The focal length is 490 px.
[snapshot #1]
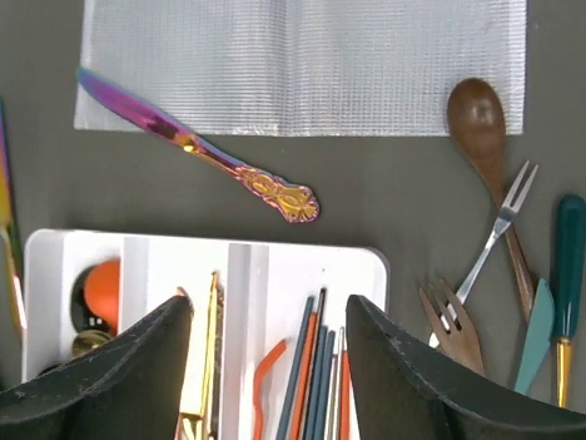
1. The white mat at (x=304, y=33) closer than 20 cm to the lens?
No
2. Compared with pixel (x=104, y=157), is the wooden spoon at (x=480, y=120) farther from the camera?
No
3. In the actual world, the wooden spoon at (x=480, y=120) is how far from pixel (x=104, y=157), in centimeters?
27.5
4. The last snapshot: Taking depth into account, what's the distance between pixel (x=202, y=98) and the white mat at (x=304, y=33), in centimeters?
8.7
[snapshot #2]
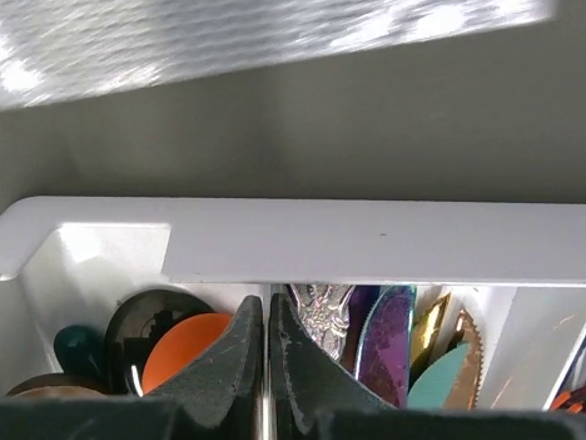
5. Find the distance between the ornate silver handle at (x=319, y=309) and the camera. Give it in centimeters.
14.3
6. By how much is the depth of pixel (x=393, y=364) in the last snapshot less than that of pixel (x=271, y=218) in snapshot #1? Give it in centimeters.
20.0
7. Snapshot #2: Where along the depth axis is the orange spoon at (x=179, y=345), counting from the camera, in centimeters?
14.2
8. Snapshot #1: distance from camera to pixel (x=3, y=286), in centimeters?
40.8
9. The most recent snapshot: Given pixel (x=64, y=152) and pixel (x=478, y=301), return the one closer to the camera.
pixel (x=64, y=152)
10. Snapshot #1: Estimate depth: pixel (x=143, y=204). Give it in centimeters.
37.4
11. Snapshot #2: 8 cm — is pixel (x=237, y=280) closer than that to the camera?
No
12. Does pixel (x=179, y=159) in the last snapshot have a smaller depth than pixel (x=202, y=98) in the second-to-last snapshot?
Yes
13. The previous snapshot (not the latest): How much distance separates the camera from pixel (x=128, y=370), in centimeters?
8.6
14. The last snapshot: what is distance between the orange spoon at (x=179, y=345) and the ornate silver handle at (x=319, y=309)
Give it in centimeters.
4.3
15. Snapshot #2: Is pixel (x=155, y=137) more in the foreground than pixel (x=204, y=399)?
No
